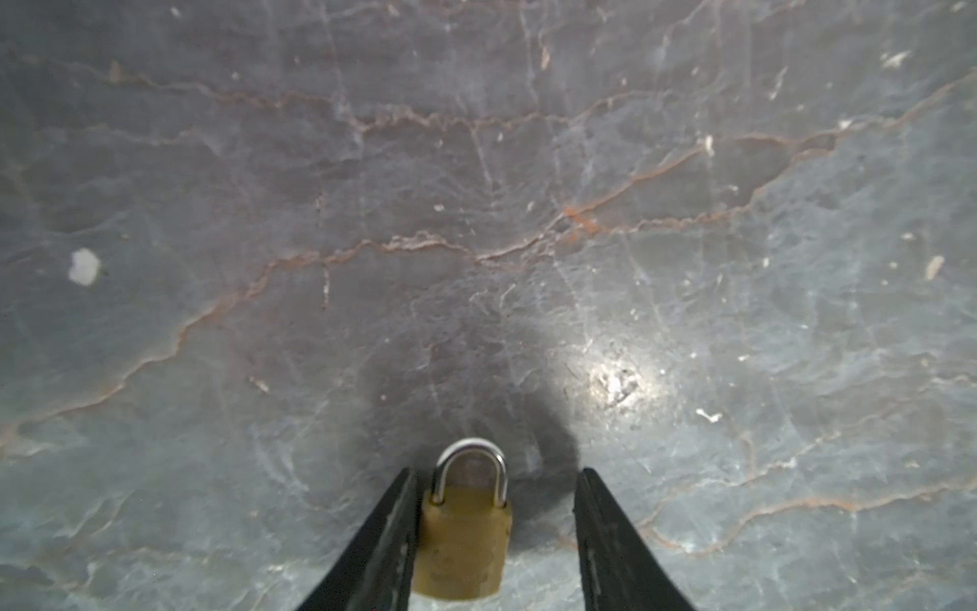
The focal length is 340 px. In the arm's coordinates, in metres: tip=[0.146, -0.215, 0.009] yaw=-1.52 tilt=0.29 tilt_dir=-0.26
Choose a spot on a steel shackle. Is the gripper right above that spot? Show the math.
Steel shackle: pixel (473, 444)
Going straight down, the gripper lands at: (491, 492)
Gap right in the picture ≈ -0.004 m
Gap up in the picture ≈ 0.011 m
Picture right, in the arm's axes = (cos(yaw), sin(yaw)) = (cos(-1.52), sin(-1.52)) = (0.051, -0.999)
Picture up, in the arm's axes = (-sin(yaw), cos(yaw)) = (0.999, 0.051)
Move = gap right * picture right + gap up * picture up = -0.004 * (0.051, -0.999) + 0.011 * (0.999, 0.051) = (0.011, 0.005) m
Goal = tip + move = (0.146, -0.215) + (0.011, 0.005) = (0.157, -0.210) m
Distance to move = sqrt(0.011^2 + 0.005^2) = 0.012 m
Lined up (within 0.02 m)? 0.012 < 0.02, so yes
